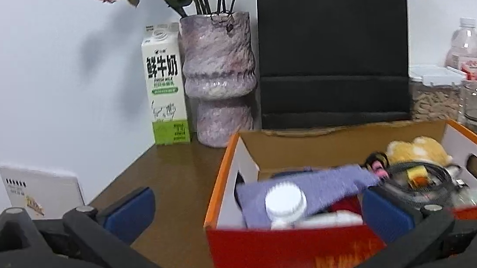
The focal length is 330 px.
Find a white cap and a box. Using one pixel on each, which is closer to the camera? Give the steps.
White cap: at (284, 201), depth: about 31.3 cm
Box: at (161, 41), depth: about 59.3 cm
Depths: 31.3 < 59.3
Closer: white cap
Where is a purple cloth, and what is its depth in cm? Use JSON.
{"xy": [323, 187], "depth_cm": 33.2}
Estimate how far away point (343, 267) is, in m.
0.255
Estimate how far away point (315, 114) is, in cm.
56.2
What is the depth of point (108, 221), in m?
0.102
